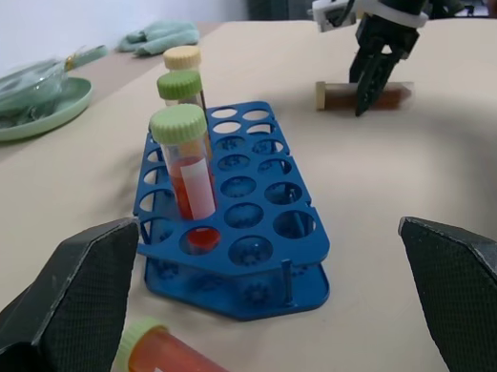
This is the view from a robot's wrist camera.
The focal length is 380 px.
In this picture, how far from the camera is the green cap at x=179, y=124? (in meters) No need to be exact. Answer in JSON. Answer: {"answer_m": 0.22}
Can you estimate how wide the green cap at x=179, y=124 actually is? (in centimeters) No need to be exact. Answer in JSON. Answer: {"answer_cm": 3}
